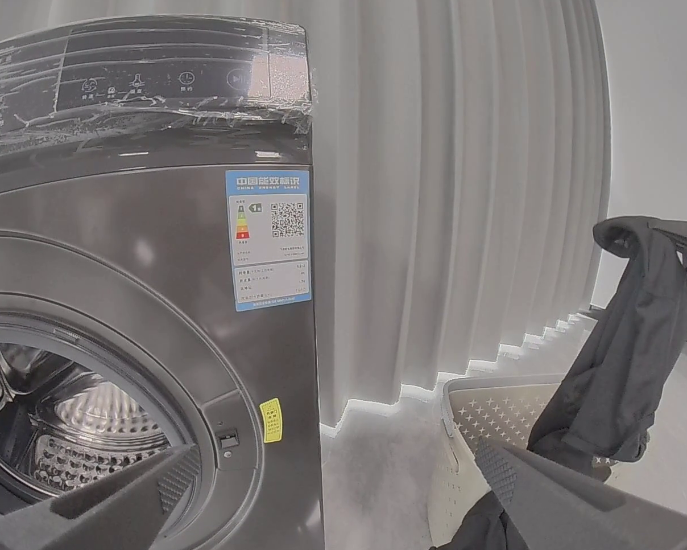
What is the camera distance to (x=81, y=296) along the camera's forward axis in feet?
0.57

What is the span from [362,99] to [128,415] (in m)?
0.92

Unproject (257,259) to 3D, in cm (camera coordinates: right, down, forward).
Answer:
(-6.7, -1.2, 22.6)

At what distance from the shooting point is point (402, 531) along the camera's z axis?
1.705ft

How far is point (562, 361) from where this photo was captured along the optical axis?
122.9 cm

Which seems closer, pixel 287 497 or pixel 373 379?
pixel 287 497

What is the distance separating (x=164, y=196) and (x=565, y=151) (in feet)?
5.40

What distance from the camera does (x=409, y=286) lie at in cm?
85.7

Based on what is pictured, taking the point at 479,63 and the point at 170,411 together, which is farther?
the point at 479,63

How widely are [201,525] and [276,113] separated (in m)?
0.44

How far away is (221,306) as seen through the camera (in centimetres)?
22.1

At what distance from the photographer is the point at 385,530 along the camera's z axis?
1.719ft

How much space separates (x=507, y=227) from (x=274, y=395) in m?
1.12

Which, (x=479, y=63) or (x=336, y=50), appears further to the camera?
(x=479, y=63)

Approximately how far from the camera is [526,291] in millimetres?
1257

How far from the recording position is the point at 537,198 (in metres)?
1.16

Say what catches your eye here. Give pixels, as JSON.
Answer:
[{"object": "drum", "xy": [35, 419]}, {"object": "garment", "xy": [625, 341]}]

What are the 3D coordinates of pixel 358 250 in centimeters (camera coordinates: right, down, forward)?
(4.1, -7.0, 84.3)
